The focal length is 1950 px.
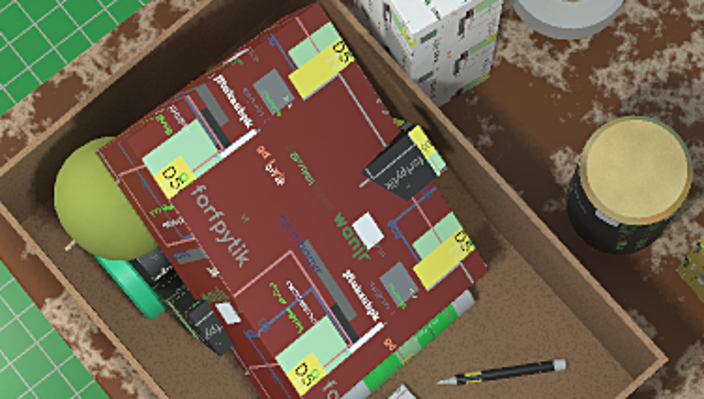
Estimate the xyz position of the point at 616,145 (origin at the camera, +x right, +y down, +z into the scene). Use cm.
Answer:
(17.4, -3.6, 128.3)

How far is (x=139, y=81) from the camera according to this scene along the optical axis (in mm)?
1326

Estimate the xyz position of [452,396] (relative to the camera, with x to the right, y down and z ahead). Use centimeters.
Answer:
(7.0, 13.7, 135.6)

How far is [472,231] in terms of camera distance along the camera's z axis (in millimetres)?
1382

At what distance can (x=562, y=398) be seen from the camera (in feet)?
4.44

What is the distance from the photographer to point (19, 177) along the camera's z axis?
1305 mm

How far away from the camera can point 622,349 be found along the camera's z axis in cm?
131.5

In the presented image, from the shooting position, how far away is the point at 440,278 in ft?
4.12

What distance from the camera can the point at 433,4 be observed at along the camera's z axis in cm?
119.6

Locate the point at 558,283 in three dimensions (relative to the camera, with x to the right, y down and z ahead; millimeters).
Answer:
(142, 58, 1336)

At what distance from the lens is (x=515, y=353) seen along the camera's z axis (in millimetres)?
1362

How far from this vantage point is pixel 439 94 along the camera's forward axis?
137.0cm
